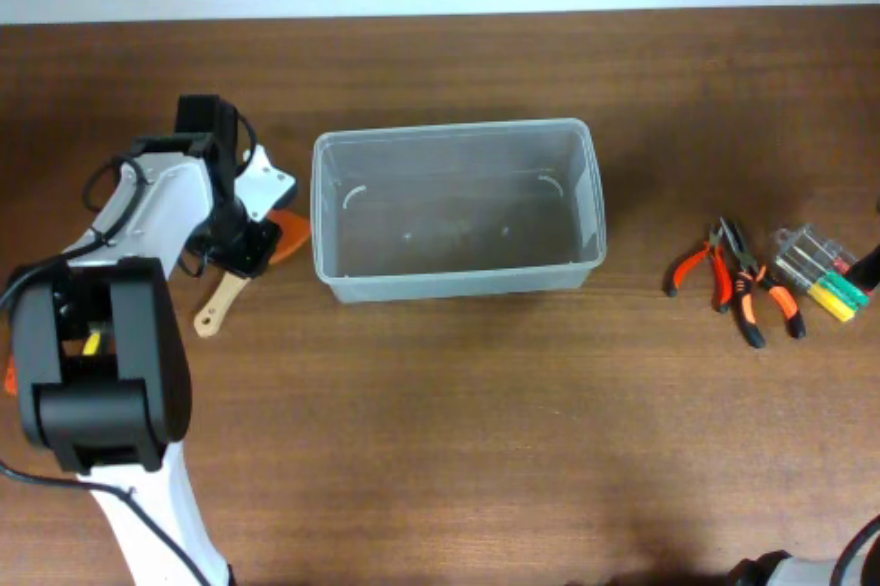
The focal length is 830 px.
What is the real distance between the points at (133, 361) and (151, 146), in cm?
25.4
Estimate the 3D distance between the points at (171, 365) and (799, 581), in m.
0.498
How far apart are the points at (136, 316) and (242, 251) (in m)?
0.360
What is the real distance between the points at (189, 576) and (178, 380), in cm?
18.0
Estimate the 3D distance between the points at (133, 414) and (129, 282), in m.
0.084
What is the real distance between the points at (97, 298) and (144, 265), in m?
0.052
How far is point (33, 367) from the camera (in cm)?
51.8
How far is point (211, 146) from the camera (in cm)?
71.2
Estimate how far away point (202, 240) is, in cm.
82.8
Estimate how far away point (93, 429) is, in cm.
52.4
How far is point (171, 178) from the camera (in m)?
0.651
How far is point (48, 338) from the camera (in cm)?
51.7
